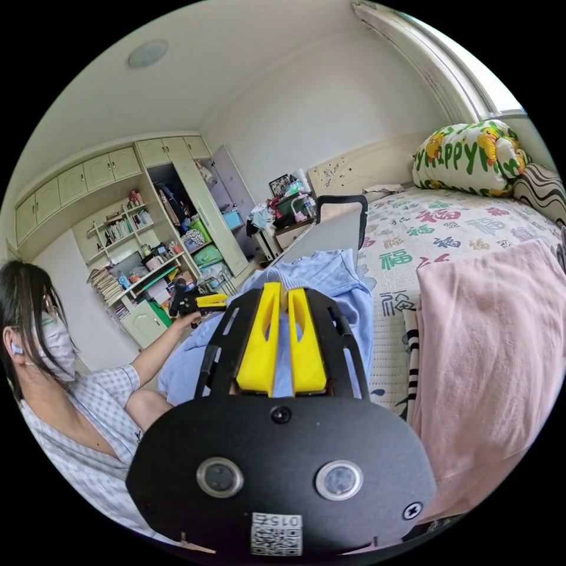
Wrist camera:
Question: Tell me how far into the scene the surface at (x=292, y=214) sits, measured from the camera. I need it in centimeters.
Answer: 221.5 centimeters

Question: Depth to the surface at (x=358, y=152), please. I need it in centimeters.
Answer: 162.9 centimeters

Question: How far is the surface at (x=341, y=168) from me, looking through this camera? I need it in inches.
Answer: 73.1 inches

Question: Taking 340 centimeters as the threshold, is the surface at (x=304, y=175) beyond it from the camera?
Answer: nope

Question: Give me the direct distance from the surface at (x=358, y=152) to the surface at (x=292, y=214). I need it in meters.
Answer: 1.272 meters

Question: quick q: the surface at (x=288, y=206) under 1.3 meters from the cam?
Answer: nope

